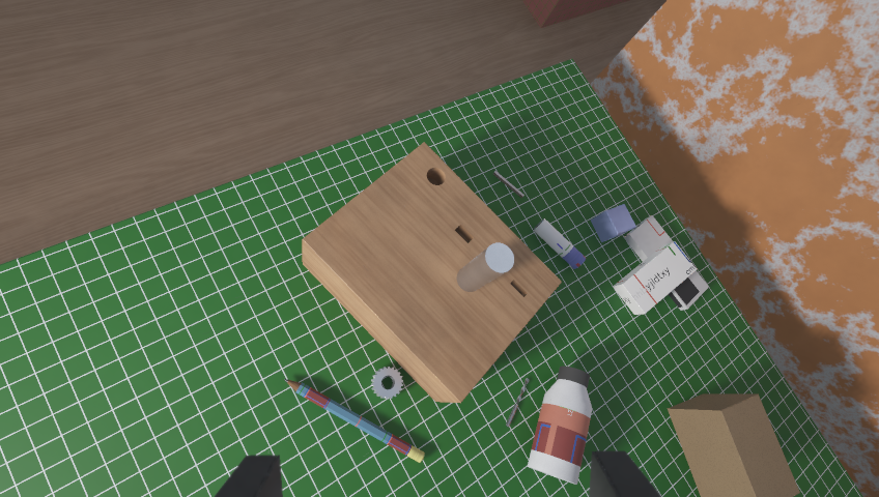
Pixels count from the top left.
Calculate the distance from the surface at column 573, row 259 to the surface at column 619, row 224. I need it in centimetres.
7.0 centimeters
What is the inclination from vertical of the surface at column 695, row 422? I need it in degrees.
0°
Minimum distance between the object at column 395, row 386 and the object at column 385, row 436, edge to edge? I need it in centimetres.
2.2 centimeters
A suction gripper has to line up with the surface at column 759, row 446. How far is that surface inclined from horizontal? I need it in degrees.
0°
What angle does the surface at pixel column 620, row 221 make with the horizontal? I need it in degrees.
0°
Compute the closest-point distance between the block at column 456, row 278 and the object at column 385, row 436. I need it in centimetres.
4.4 centimeters
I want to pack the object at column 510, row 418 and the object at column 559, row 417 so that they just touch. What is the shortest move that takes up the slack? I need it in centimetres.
1.9 centimeters
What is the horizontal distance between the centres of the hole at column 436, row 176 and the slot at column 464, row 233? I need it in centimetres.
6.0 centimeters
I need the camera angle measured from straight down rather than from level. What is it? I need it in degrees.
24°
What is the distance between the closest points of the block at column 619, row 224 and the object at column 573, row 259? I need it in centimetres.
4.0 centimeters
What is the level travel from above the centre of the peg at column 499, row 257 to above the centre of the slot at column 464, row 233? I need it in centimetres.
4.2 centimeters
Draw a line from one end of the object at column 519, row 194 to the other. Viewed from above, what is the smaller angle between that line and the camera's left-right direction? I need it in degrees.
37°
